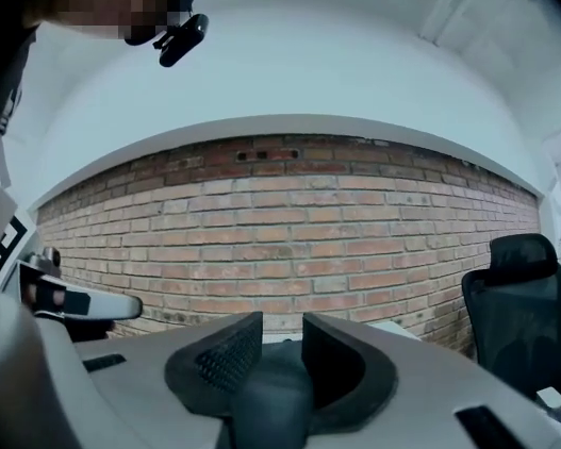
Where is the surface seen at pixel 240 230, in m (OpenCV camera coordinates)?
(-0.136, 0.019, 0.534)

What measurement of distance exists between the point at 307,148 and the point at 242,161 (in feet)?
0.808

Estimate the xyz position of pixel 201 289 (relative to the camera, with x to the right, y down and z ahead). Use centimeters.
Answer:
(-27.6, 22.4, 50.2)

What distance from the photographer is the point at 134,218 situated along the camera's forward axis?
55.7 cm

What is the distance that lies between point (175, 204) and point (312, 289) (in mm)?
590

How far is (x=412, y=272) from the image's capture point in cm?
49.2

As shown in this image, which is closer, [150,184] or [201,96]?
[201,96]

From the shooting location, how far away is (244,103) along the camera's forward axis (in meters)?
0.464

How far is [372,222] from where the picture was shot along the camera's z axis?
1.731 feet

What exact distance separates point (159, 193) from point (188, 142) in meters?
0.237

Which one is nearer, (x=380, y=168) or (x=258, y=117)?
(x=258, y=117)

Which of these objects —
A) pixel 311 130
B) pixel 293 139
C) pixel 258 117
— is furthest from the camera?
pixel 293 139

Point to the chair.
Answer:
[516,290]

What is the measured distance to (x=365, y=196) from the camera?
54.4 centimetres

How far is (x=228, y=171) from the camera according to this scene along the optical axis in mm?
571

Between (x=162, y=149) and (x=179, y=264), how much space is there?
46.1cm

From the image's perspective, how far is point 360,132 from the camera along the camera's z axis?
512 millimetres

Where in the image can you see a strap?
(267, 429)

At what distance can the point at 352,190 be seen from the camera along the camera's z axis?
54.8 cm
